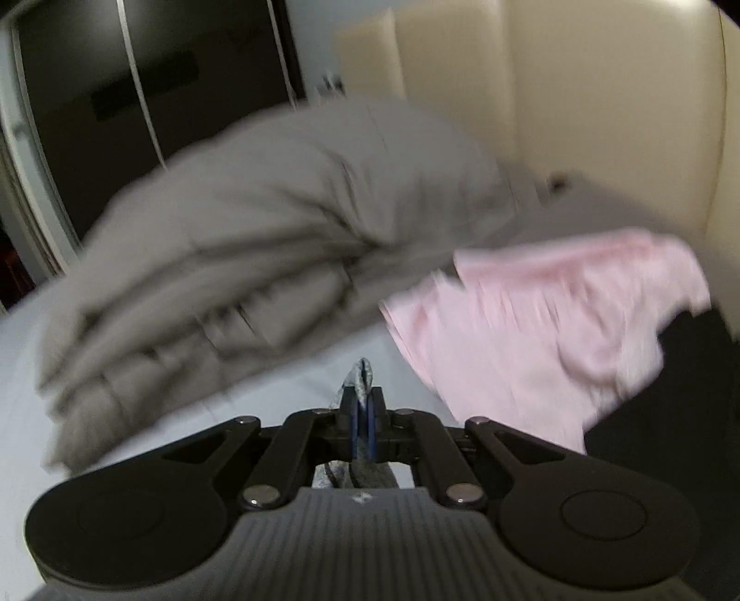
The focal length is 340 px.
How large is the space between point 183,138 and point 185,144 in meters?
0.044

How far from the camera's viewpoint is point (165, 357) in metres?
0.392

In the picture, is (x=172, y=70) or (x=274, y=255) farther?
(x=172, y=70)

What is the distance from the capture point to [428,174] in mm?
521

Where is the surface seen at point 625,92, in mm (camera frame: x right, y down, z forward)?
(442, -373, 372)

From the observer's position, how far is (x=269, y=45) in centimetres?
160.4

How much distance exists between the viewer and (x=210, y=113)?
167.8 centimetres

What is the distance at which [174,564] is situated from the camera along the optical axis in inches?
1.34

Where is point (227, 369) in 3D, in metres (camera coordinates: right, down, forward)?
(-0.182, 0.077, 0.425)

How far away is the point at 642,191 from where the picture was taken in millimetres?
442

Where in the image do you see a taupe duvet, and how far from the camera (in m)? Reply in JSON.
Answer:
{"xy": [259, 222], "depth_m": 0.448}

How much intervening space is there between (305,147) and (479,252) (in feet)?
1.155

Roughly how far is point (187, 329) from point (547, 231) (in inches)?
19.35

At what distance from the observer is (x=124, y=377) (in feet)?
1.218

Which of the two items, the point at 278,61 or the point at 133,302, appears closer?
the point at 133,302

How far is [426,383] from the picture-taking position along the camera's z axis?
37.8 cm

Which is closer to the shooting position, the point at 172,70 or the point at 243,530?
the point at 243,530

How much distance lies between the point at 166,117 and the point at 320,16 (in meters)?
1.054
